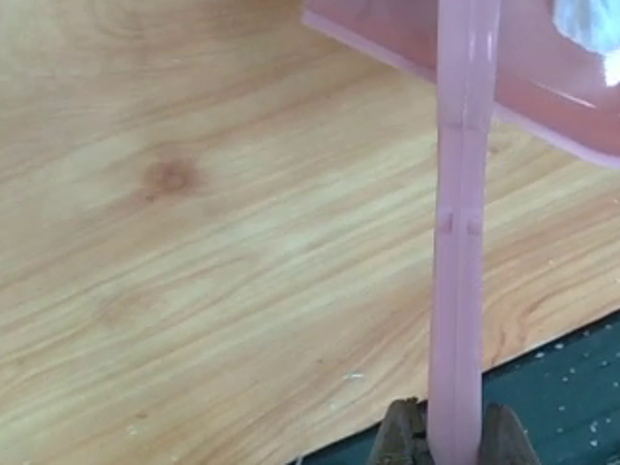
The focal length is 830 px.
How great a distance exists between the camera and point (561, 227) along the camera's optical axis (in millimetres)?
282

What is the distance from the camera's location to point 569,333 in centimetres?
30.1

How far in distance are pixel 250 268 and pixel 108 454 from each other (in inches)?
3.39

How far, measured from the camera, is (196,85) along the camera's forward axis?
0.252m

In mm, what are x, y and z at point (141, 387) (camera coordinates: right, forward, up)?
(-55, 290, -52)

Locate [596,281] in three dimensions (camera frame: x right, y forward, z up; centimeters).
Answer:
(10.5, 29.2, -1.7)

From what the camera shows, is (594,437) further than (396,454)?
Yes

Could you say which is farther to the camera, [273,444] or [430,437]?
[273,444]

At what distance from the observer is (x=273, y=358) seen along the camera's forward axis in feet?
0.953

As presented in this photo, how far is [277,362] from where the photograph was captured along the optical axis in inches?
11.49

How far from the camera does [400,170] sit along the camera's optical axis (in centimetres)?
26.8

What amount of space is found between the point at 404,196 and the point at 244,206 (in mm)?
50

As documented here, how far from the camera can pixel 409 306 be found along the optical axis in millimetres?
288

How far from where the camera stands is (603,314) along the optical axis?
0.978ft

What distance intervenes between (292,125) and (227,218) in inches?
1.40

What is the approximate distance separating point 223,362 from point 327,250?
0.053m

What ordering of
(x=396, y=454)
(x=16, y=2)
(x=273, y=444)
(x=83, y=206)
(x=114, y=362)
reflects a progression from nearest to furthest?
(x=396, y=454) → (x=16, y=2) → (x=83, y=206) → (x=114, y=362) → (x=273, y=444)

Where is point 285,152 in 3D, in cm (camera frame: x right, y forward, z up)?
(-0.6, 26.2, 2.4)

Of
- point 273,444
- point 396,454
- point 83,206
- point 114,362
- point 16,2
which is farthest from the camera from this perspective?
point 273,444

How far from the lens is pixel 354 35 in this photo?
0.241 meters

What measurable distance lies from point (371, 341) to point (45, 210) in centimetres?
11.1

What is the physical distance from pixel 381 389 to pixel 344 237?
0.063 meters

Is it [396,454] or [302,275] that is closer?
[396,454]
